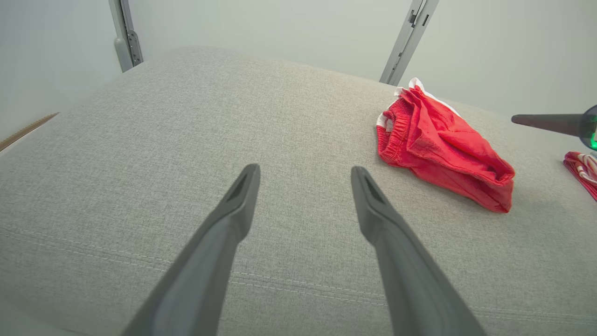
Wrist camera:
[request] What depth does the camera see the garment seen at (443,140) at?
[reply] 262 mm.
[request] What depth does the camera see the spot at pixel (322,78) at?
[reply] 458 mm.
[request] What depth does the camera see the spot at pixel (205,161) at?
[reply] 247 mm.
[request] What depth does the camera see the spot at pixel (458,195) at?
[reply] 278 mm.
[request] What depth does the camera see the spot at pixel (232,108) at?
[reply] 318 mm.
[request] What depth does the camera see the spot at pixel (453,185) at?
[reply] 263 mm.
